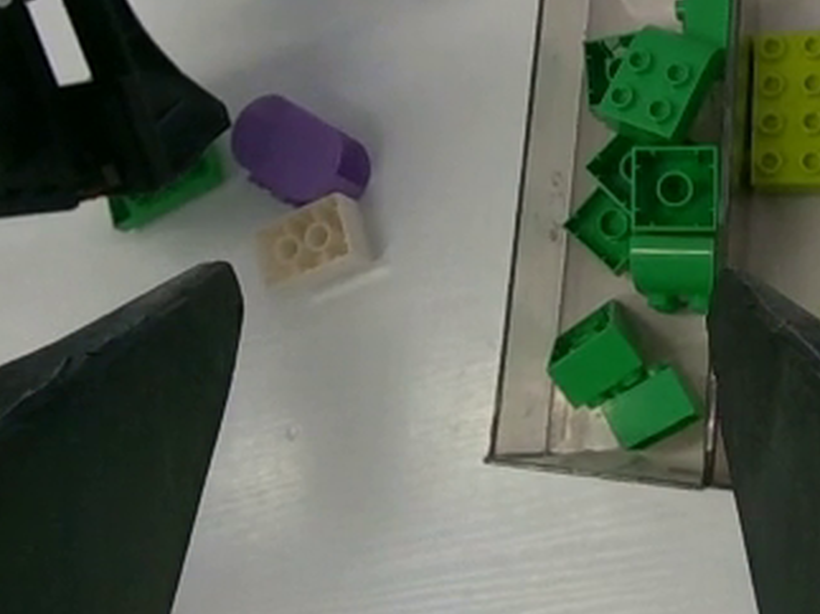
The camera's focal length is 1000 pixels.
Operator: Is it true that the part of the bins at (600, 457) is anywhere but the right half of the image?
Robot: No.
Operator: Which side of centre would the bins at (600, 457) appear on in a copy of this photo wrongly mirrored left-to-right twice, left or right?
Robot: Right.
